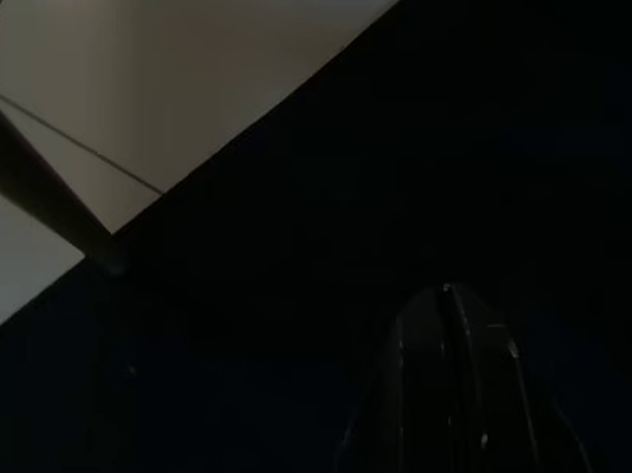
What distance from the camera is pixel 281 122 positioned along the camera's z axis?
0.696 metres

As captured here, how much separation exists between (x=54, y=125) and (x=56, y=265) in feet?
0.531

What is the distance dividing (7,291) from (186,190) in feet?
0.723

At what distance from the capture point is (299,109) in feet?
2.272

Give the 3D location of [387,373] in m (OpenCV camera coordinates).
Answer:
(0.010, 0.018, 0.086)

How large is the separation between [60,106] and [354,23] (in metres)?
0.346

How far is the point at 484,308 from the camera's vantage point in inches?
3.39

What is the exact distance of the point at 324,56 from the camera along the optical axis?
706mm

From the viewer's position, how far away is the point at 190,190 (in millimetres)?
713

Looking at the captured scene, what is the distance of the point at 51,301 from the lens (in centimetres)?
73.1

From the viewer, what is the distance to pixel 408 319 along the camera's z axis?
0.094 meters

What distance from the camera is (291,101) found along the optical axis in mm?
699

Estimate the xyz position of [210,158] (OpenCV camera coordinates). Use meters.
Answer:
(-0.111, -0.083, 0.720)

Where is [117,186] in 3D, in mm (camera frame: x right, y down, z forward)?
(-213, -54, 742)

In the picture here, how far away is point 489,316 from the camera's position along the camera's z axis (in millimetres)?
85
